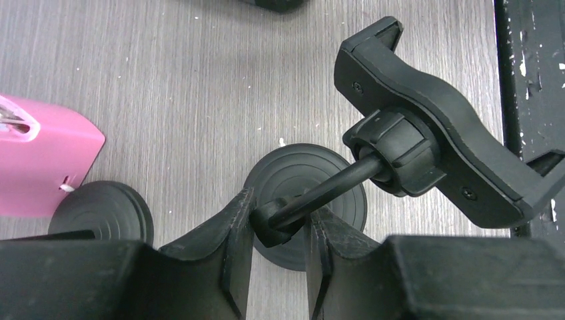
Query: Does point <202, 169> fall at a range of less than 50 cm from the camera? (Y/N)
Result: Y
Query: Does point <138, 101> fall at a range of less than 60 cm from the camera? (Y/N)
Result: Y
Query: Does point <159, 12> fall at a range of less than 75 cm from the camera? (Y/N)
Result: Y
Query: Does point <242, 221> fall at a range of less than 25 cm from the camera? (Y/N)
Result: Y
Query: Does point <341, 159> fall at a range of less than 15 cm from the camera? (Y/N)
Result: N
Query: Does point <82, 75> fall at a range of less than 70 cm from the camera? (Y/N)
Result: Y
